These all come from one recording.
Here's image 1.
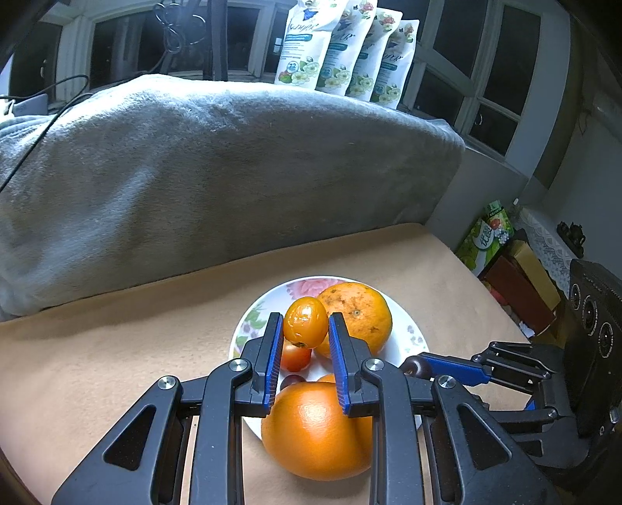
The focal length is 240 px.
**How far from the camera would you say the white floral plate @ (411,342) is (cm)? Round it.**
Roughly 21 centimetres from the viewpoint.

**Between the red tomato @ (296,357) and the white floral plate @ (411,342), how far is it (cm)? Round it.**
That's roughly 12 centimetres.

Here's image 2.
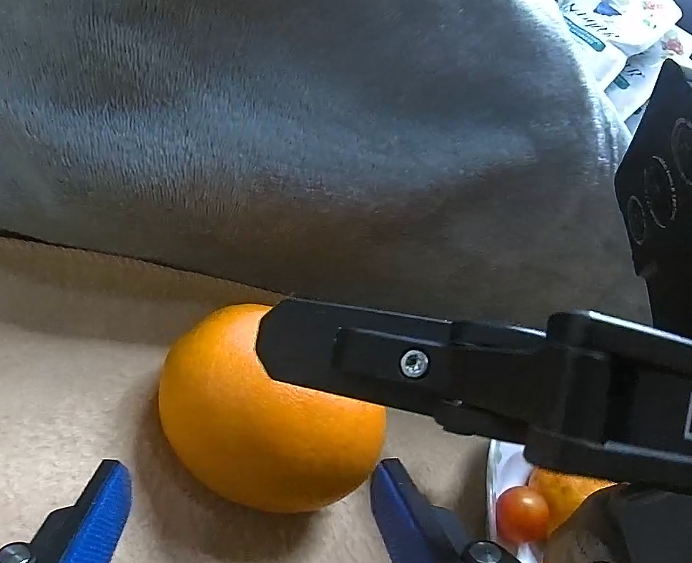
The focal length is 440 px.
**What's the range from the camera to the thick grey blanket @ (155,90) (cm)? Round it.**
It's 11 centimetres away.

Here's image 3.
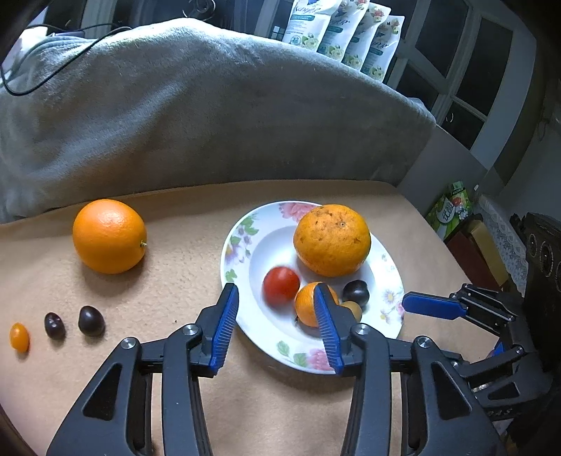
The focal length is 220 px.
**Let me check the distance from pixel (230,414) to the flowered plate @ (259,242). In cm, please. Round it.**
Somewhere around 15 centimetres.

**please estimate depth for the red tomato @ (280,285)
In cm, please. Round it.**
About 16 centimetres.

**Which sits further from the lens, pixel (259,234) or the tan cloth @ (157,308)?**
The more distant is pixel (259,234).

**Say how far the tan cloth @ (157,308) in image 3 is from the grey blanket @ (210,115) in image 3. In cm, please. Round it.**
About 18 centimetres apart.

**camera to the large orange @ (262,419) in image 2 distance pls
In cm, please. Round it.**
Estimated at 11 centimetres.

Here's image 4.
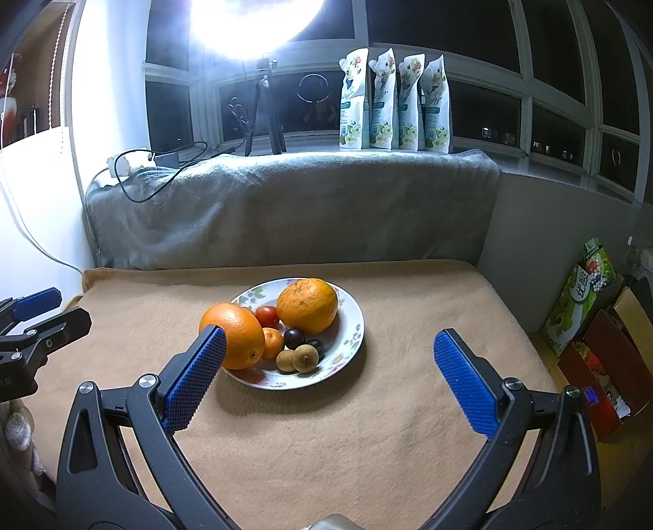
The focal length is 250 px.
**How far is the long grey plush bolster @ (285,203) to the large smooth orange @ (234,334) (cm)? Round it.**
They're about 22 centimetres apart.

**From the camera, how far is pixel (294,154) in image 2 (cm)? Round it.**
Estimated at 14 centimetres.

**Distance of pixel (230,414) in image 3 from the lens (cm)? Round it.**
Roughly 11 centimetres.

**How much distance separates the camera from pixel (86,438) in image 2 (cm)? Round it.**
Depth: 12 centimetres.

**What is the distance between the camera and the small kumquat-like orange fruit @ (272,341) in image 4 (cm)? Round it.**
About 26 centimetres.

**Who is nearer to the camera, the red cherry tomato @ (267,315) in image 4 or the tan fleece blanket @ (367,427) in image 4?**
Going with the tan fleece blanket.

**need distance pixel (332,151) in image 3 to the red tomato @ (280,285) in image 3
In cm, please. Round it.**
Best guess: 21 centimetres.

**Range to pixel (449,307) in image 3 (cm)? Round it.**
Maybe 13 centimetres.

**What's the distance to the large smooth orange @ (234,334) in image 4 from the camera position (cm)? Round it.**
Its depth is about 21 centimetres.

